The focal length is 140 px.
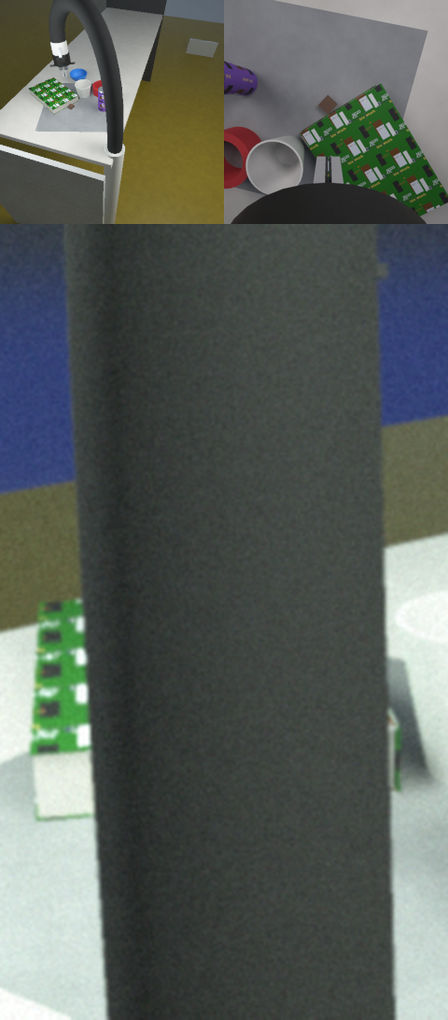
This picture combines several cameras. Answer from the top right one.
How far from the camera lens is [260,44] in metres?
0.269

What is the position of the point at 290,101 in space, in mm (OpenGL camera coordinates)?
(-91, 21, -280)

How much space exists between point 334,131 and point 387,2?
9.92 inches

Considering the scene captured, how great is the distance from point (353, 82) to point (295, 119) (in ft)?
0.453

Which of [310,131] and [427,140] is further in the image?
[427,140]

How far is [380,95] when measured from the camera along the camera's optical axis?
24.9 centimetres

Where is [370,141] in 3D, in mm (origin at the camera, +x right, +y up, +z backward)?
(61, -52, -256)

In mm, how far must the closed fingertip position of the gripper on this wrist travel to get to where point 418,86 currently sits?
247

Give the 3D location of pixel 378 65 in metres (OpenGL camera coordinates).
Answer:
(0.079, 0.088, -0.276)

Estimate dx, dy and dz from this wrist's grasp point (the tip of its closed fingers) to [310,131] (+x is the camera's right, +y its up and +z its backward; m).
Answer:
(-0.040, 0.005, -0.138)

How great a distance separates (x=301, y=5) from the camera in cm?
26.4

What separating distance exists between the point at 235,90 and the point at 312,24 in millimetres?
183

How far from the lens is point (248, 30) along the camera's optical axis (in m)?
0.266

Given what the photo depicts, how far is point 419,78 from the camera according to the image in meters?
0.280

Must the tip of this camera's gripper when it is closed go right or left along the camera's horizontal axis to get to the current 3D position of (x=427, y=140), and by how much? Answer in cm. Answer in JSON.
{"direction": "right", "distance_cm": 18.5}

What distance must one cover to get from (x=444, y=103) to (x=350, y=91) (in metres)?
0.179

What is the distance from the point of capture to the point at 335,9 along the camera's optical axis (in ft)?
0.872

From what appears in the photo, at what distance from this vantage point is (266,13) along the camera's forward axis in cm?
26.4

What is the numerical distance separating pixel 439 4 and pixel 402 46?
0.093 metres

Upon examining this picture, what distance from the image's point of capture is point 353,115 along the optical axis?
25.2 cm

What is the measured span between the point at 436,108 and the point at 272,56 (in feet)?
1.084

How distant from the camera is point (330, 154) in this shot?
258 mm

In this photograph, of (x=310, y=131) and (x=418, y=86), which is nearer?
(x=310, y=131)
